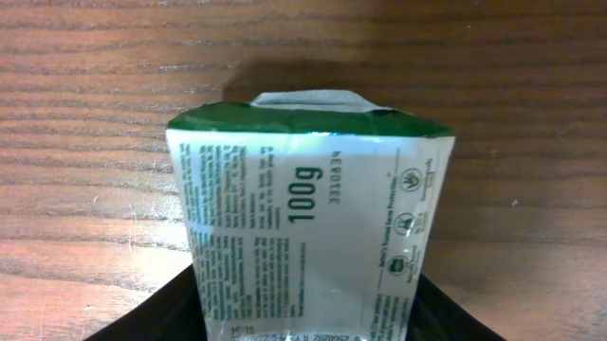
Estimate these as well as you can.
1. What's farther from the viewpoint: the spot at pixel [582, 18] or the green-edged tube @ [303, 190]? Use a full sentence.
Ranking the spot at pixel [582, 18] and the green-edged tube @ [303, 190] by depth, the farther comes out as the spot at pixel [582, 18].
2. So which is further, the spot at pixel [335, 153] or the spot at pixel [143, 114]? Use a full sentence.
Between the spot at pixel [335, 153] and the spot at pixel [143, 114], the greater distance from the camera belongs to the spot at pixel [143, 114].
3. How far does the camera sit from the spot at pixel [328, 58], in centimetres? Use a full sentence.
The z-distance from the camera to the spot at pixel [328, 58] is 8.4 cm.
